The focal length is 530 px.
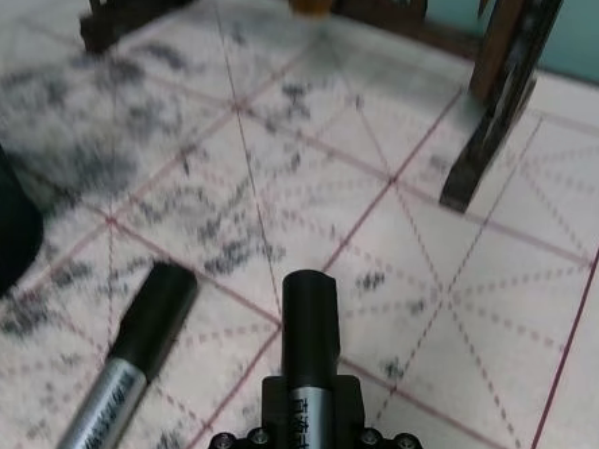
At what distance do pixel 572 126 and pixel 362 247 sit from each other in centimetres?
15.5

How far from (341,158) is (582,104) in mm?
154

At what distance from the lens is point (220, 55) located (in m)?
0.345

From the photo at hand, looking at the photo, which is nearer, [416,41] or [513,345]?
[513,345]

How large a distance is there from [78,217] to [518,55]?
213 millimetres

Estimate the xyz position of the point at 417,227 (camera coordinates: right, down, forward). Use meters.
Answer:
(0.056, 0.001, 0.253)

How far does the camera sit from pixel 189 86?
32.3 centimetres

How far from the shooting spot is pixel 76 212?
255 mm

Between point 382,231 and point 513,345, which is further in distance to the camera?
point 382,231

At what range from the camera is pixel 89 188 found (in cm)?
26.6

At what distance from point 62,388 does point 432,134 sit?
0.223 meters

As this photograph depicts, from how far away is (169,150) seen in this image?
286 millimetres

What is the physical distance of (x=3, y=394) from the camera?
0.641ft

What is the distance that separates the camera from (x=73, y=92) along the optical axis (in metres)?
0.319

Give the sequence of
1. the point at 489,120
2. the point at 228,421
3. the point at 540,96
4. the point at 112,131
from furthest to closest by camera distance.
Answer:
the point at 540,96
the point at 112,131
the point at 489,120
the point at 228,421

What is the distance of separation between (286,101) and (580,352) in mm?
200

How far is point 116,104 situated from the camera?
311mm

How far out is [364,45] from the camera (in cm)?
35.7

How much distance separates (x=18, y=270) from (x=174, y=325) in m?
0.078

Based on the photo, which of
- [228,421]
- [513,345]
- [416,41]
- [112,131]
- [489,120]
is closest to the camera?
[228,421]

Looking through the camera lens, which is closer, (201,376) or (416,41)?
(201,376)

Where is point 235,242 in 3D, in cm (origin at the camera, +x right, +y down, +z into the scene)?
(-3.0, 0.8, 24.5)

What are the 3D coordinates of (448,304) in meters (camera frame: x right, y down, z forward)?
(0.063, 0.034, 0.226)
